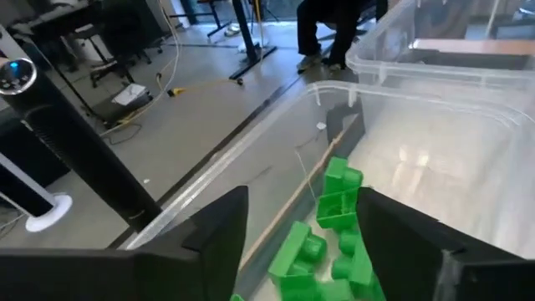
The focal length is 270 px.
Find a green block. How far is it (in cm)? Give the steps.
Position in the image: (344, 178)
Endpoints: (324, 175), (362, 175)
Size in pixels = 362 − 324 = 38 px
Physical size ≈ 4.0 cm
Depth = focal length × physical size / size in pixels = 270 × 4.0 / 38 = 28.4 cm
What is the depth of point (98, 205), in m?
1.752
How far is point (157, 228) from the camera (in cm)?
18.5
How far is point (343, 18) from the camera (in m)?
2.070
